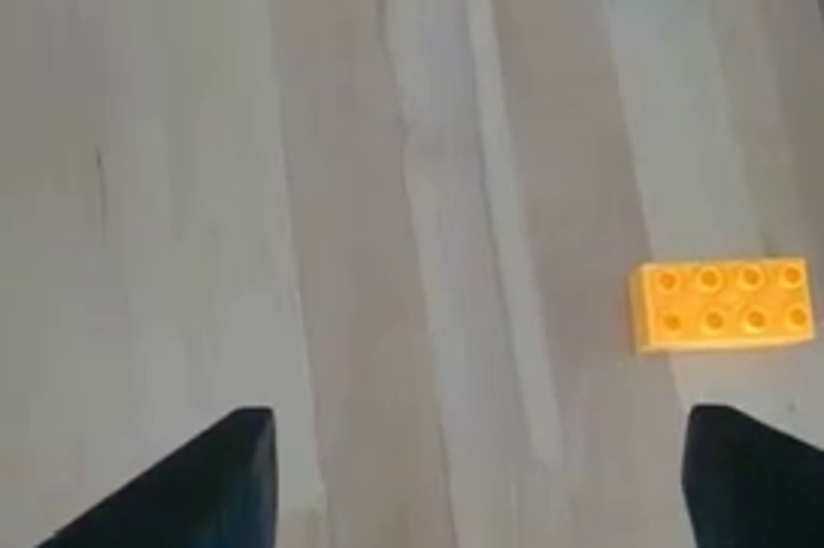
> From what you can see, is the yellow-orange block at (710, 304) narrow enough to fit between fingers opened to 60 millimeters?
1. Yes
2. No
1. Yes
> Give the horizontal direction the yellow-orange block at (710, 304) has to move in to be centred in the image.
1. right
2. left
2. left
